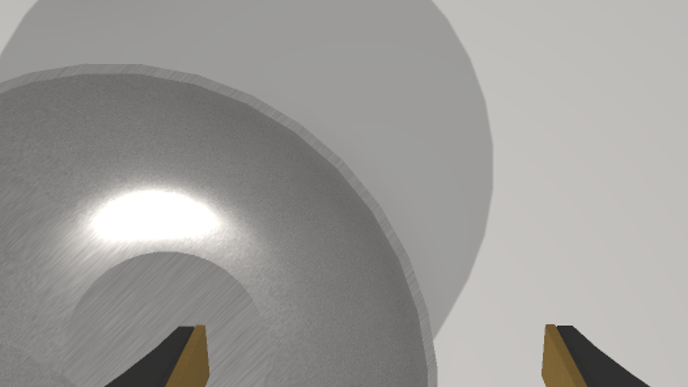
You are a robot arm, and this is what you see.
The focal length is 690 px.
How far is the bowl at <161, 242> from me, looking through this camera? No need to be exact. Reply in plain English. I'd say 27 centimetres.
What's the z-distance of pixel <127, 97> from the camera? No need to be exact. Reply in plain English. Depth: 23 centimetres.
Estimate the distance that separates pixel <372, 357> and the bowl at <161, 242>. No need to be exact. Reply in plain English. Estimated: 9 centimetres.
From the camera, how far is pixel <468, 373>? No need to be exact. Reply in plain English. Around 27 centimetres.
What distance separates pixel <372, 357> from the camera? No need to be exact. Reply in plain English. 24 centimetres, roughly.
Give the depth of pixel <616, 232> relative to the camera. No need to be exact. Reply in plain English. Approximately 27 centimetres.
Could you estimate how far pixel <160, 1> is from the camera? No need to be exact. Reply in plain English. Its depth is about 28 centimetres.
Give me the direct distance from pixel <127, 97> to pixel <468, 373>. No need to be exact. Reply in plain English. 16 centimetres
